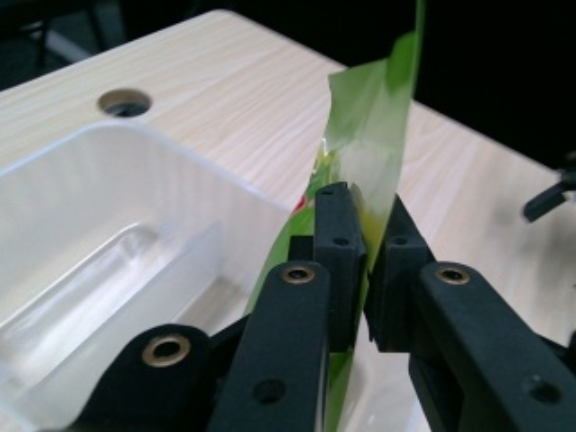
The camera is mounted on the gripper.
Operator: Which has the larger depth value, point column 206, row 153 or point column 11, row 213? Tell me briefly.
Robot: Point column 206, row 153, by depth.
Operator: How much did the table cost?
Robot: I can't tell the table's price from a photo.
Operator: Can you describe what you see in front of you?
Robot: My black gripper fingers are pinching a shiny green wrapper or packet that stands upright between them. Behind it, a translucent, pale container sits on a light wood-grain table with a round hole in its top. The background beyond the table is dark.
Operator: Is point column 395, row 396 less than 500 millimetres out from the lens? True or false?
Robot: true
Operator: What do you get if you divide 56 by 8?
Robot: Dividing 56 by 8 gives 7.
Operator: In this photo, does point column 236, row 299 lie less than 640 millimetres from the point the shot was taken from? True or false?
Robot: true
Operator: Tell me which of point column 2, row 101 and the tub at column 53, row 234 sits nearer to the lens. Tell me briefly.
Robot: The tub at column 53, row 234 is closer to the camera.
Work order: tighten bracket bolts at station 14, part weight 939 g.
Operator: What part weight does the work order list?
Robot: The work order lists a part weight of 939 g.
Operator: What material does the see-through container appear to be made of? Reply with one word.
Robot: Plastic
